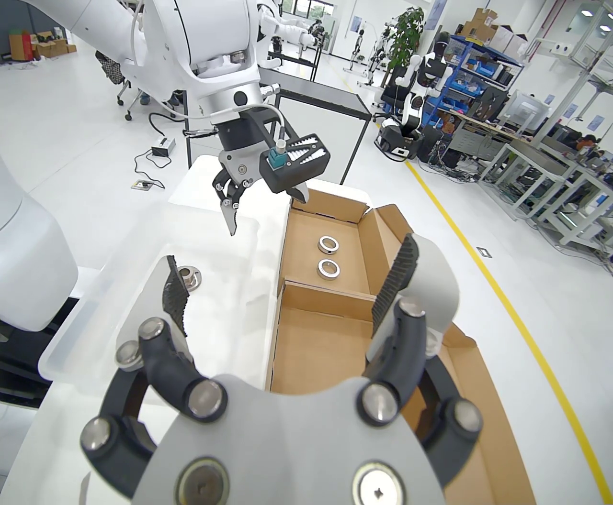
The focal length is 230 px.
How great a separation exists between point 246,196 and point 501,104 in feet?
15.22

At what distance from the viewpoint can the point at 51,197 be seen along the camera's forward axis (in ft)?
4.97

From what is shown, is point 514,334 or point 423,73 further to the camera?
point 423,73

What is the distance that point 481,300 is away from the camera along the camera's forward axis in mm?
1681

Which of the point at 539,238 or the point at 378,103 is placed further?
the point at 378,103

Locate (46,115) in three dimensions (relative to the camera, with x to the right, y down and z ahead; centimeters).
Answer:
(-263.0, -135.5, 225.4)

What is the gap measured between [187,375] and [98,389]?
344mm

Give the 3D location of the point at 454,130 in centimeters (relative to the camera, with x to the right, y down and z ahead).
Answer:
(266.3, -190.0, 369.8)

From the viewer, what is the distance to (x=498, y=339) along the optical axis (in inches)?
57.04

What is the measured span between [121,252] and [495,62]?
6.43 meters

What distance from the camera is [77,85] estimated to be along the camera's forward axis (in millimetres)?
2887

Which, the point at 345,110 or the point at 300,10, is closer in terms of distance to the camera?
the point at 345,110

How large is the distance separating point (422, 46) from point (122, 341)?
6.31 metres

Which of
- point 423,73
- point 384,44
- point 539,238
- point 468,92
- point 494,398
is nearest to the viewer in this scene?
point 494,398

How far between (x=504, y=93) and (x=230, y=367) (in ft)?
15.93

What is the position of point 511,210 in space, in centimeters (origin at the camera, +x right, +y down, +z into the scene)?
(299.1, -45.7, 301.0)

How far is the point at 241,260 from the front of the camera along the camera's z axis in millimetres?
484

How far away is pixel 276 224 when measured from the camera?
591 mm

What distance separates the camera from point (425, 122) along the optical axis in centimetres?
382.5

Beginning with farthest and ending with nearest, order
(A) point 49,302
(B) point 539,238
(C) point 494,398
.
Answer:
(B) point 539,238 → (C) point 494,398 → (A) point 49,302

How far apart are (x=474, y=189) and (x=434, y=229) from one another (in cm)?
183.8

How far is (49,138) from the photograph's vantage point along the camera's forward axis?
1.98m

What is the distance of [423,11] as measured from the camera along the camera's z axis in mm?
4129
